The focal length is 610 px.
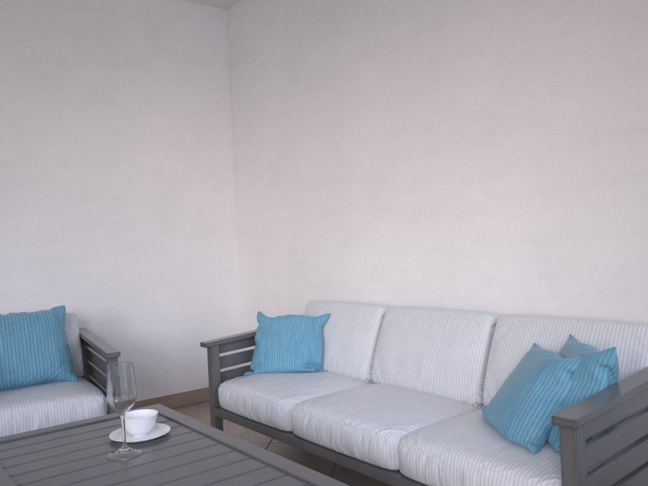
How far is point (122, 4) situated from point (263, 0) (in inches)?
37.4

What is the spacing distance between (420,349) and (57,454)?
157 cm

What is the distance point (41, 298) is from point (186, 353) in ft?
3.46

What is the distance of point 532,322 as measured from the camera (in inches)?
96.5

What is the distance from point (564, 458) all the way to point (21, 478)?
1531 millimetres

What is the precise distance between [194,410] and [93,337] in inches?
40.5

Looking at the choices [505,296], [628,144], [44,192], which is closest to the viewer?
[628,144]

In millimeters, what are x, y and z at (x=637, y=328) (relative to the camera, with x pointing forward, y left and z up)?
(2143, -1092, -298)

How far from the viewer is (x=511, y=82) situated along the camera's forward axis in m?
2.72

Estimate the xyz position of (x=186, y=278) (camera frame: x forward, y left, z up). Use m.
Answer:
(4.36, 0.98, -0.26)

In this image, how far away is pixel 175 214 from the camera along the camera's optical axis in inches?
170

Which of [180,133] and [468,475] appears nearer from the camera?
[468,475]

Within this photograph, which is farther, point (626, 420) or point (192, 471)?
point (626, 420)

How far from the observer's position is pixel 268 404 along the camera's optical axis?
2.88m

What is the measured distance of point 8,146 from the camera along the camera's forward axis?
3670 millimetres

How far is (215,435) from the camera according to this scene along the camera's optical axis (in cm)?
205

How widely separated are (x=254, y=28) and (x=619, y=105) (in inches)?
108

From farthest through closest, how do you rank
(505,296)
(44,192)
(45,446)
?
(44,192)
(505,296)
(45,446)

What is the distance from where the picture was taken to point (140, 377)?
4.12m

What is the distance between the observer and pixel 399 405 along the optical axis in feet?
8.31

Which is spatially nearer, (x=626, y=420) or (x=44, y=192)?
(x=626, y=420)

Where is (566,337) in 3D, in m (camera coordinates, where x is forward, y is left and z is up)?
(2.32, -0.91, -0.35)

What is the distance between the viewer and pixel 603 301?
7.97 ft
